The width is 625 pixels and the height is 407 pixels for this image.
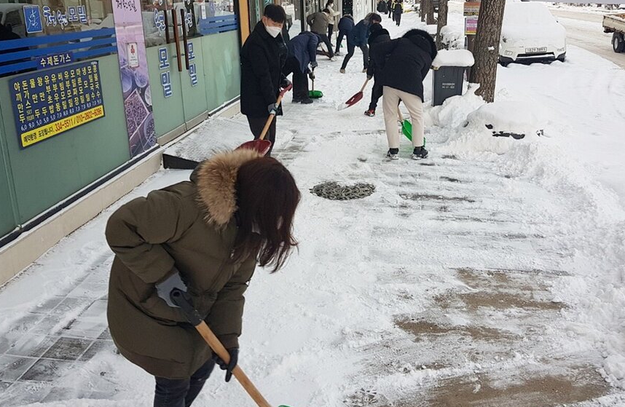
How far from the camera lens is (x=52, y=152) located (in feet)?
15.4

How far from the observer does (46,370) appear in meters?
3.19

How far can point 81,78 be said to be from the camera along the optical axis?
5.00m

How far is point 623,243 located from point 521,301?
1057 millimetres

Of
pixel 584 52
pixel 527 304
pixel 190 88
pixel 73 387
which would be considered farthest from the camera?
pixel 584 52

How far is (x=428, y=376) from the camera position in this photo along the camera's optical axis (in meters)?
3.15

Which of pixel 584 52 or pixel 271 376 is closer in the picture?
pixel 271 376

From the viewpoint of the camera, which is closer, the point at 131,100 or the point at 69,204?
the point at 69,204

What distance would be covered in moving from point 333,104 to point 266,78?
4.88 m

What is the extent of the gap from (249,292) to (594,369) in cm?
223

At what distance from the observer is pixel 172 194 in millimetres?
2038

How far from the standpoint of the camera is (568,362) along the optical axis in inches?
127

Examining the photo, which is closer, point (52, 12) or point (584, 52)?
point (52, 12)

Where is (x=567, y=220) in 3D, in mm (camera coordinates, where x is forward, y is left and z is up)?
(5011, -2292, -150)

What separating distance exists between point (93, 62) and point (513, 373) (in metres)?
4.35

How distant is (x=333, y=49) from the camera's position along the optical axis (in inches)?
799

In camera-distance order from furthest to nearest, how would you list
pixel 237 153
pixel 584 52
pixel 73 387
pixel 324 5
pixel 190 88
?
pixel 324 5 → pixel 584 52 → pixel 190 88 → pixel 73 387 → pixel 237 153

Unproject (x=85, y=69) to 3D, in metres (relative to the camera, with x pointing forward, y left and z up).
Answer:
(5.05, 2.02, 1.20)

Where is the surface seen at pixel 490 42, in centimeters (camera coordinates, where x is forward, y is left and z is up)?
(867, -277, 251)

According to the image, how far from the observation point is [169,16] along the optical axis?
22.8 ft

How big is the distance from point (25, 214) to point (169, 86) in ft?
10.2

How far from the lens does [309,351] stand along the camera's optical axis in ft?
10.9

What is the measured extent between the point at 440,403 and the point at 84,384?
1903mm
